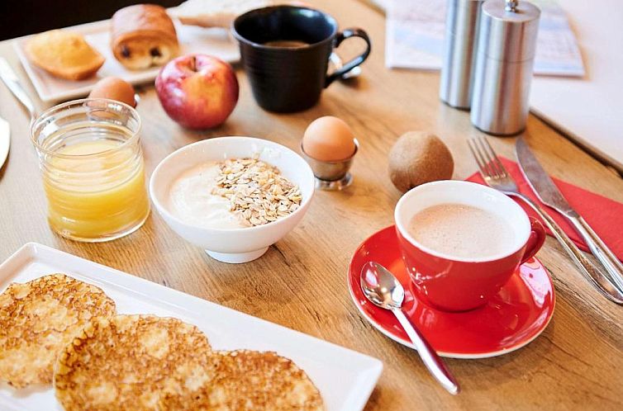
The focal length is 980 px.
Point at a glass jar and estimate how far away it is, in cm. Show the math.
Position in the image: (92, 168)
Opposite edges: (78, 101), (105, 239)
Apparent size = sqrt((105 - 78)^2 + (239 - 101)^2) = 141 px
True size: about 11.6 cm
Distance = focal length * true size / apparent size = 980 * 11.6 / 141 = 80.6 cm
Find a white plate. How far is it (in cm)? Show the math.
Position in the image: (114, 68)
Opposite edges: (28, 76), (233, 40)
Apparent size = sqrt((233 - 28)^2 + (76 - 40)^2) = 208 px
True size: about 22.7 cm
Distance = focal length * true size / apparent size = 980 * 22.7 / 208 = 107.0 cm
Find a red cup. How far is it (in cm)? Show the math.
Position in the image: (460, 271)
Opposite edges: (402, 256), (544, 234)
Apparent size = sqrt((544 - 402)^2 + (256 - 234)^2) = 144 px
True size: about 10.1 cm
Distance = focal length * true size / apparent size = 980 * 10.1 / 144 = 68.7 cm
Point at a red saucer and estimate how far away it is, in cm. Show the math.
Position in the image: (467, 326)
Opposite edges: (349, 285), (546, 324)
Apparent size = sqrt((546 - 349)^2 + (324 - 285)^2) = 201 px
True size: about 14.4 cm
Distance = focal length * true size / apparent size = 980 * 14.4 / 201 = 70.2 cm
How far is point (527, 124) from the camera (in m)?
0.955
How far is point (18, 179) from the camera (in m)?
0.875
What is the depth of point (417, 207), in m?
0.721
